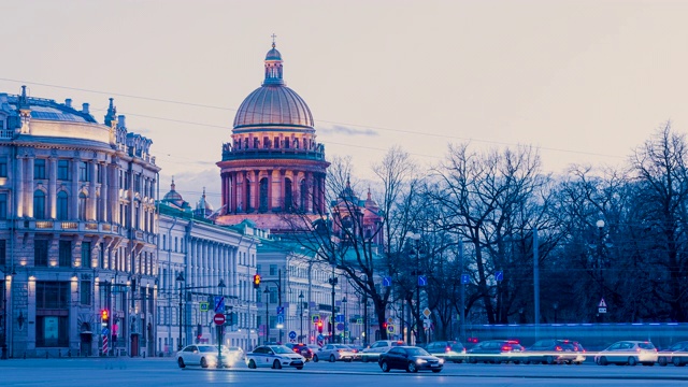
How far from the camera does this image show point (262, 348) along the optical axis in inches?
2931

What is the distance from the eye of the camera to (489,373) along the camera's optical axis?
60.4 m

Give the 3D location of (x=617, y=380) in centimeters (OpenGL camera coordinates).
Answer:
(974, -664, -5203)

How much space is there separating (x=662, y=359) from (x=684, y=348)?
1191 millimetres

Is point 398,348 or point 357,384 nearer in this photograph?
point 357,384

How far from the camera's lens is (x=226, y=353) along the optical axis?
7962cm

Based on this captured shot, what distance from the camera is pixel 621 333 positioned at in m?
78.4

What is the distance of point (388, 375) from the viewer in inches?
2365

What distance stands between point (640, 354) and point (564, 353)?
5.49 metres

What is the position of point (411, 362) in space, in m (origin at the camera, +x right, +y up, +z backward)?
(2.97, -7.48, -64.50)

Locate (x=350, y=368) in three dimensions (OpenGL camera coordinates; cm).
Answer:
(35, -880, -7356)

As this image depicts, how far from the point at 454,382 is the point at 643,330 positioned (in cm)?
2855

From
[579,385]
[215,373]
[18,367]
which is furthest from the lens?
[18,367]

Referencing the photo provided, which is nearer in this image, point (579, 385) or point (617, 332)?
point (579, 385)

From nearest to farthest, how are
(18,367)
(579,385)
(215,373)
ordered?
(579,385) < (215,373) < (18,367)

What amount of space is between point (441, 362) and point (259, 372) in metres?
8.05

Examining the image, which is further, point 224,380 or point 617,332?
point 617,332

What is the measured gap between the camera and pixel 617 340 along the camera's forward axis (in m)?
78.9

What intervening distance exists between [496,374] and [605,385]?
40.0 feet

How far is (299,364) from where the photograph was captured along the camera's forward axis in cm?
7244

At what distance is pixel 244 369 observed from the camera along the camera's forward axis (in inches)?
2857

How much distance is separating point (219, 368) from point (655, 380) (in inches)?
1079

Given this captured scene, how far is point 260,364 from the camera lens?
74188 mm
